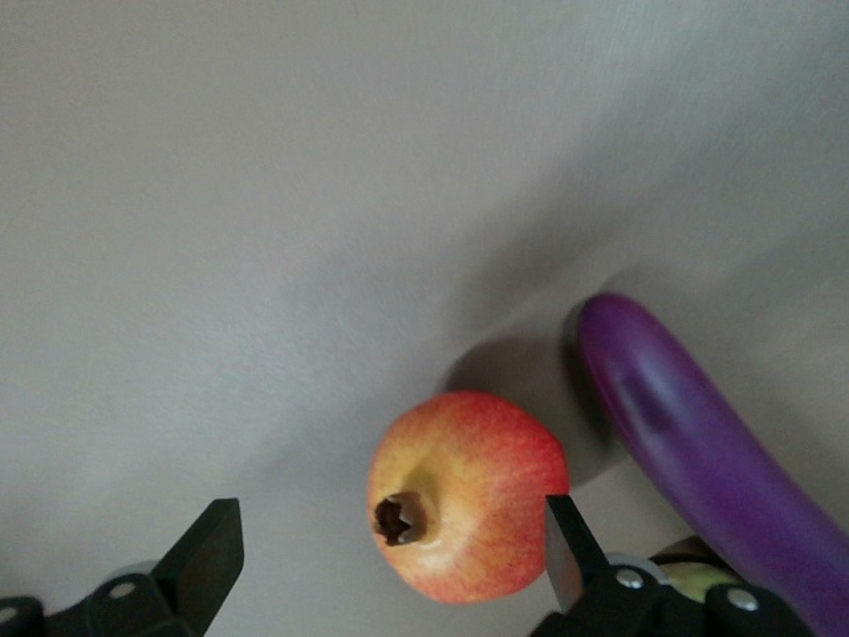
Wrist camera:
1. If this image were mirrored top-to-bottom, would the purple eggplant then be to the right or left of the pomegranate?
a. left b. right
b
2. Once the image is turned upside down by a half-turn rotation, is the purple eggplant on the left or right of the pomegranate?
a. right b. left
b
